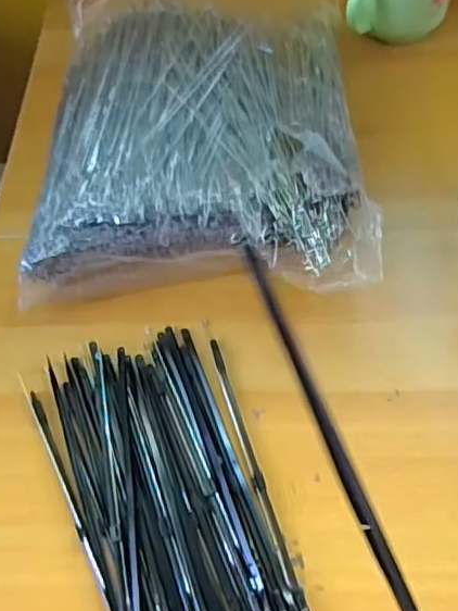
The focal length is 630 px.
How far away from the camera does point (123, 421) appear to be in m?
0.348

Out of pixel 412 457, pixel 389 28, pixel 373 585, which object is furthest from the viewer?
pixel 389 28

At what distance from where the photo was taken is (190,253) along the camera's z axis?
0.364m

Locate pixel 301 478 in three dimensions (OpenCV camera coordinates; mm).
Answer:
(39, 92, 331)

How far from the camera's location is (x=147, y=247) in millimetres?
365

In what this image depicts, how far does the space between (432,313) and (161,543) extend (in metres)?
0.209

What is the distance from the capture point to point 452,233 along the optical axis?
41.4cm

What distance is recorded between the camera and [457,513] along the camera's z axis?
317 millimetres

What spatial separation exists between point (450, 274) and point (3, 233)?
0.299 m

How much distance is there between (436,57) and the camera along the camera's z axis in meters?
0.512

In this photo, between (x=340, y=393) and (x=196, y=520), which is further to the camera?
(x=340, y=393)

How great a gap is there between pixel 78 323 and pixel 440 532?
0.237 m

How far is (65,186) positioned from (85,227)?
33 millimetres

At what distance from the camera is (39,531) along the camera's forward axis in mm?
324

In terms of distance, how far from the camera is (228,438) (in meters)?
0.343

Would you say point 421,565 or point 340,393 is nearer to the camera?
point 421,565

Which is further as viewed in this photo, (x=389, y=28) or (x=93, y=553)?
(x=389, y=28)

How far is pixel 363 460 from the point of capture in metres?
0.337

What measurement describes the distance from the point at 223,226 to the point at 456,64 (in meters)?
0.265

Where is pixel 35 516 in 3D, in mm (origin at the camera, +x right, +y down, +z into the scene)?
(-102, 111, 328)

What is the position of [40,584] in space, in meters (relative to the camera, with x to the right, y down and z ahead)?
(-0.096, 0.141, 0.311)

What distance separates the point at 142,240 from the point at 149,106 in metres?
0.094

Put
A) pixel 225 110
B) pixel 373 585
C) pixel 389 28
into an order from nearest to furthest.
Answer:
pixel 373 585 < pixel 225 110 < pixel 389 28
